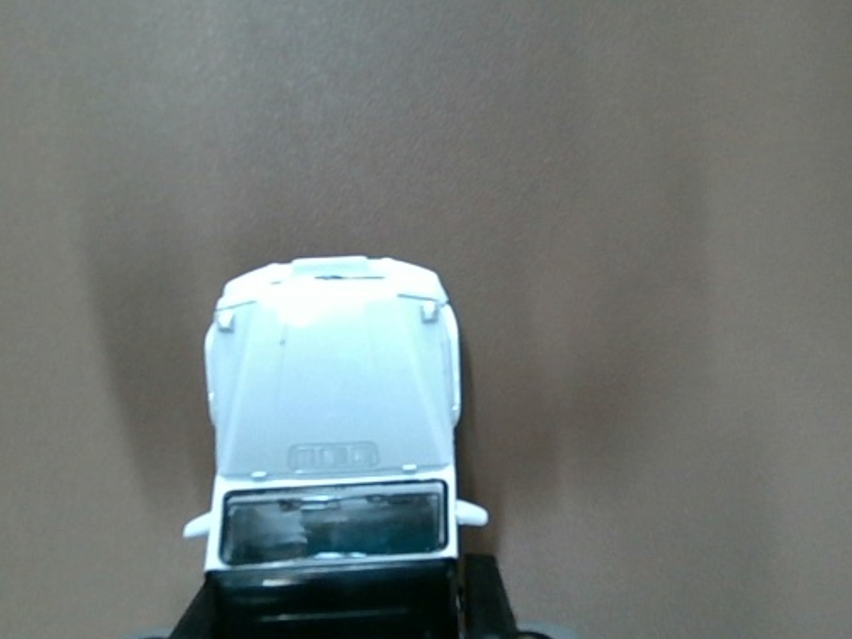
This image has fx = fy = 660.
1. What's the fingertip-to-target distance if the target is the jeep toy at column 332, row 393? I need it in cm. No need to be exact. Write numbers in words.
six centimetres
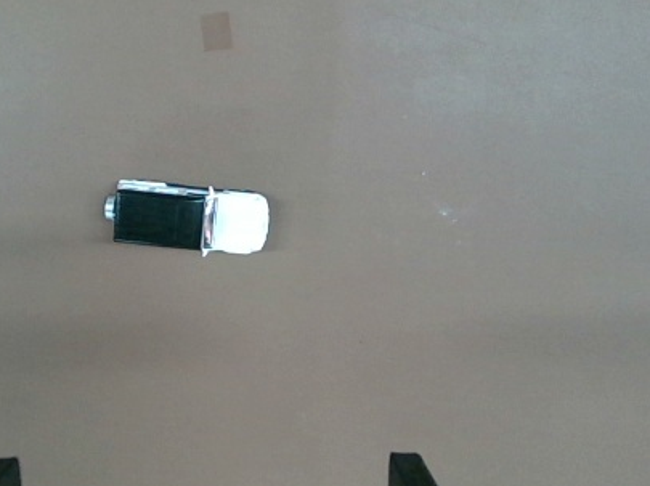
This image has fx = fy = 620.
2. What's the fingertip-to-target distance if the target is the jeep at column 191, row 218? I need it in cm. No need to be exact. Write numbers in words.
thirty-five centimetres
